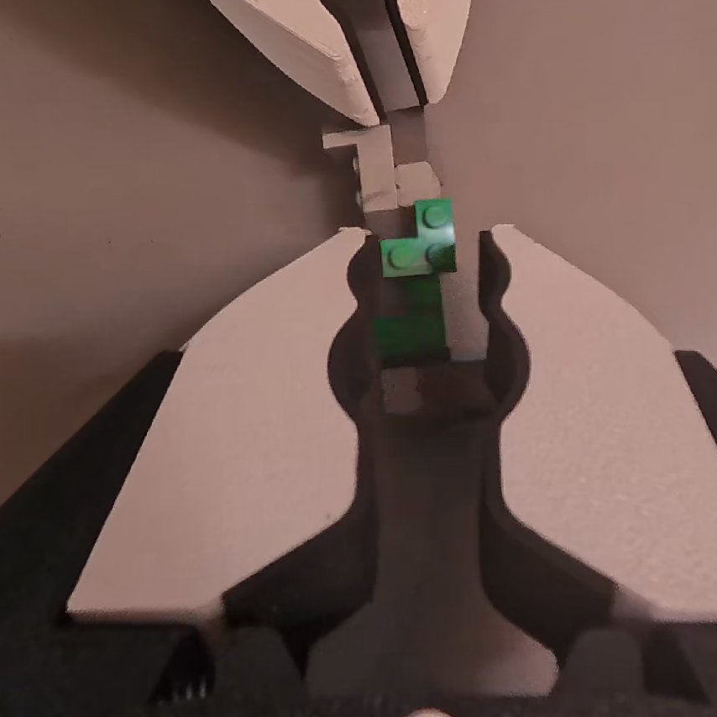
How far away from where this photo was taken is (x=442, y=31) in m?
0.128

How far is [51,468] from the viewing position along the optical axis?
0.273 ft

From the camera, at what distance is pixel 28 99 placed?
185 mm

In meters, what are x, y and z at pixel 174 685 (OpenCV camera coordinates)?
(-0.015, 0.028, 0.066)

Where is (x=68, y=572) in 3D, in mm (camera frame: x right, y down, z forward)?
(-27, 20, 73)

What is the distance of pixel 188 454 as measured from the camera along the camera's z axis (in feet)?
0.273

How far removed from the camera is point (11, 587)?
7.2 centimetres

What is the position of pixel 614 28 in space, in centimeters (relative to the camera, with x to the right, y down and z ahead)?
(7.1, -9.1, 16.9)

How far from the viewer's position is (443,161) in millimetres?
170

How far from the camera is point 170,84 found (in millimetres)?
181

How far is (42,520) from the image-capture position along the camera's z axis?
7.8 cm

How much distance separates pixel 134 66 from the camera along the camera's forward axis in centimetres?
18.3
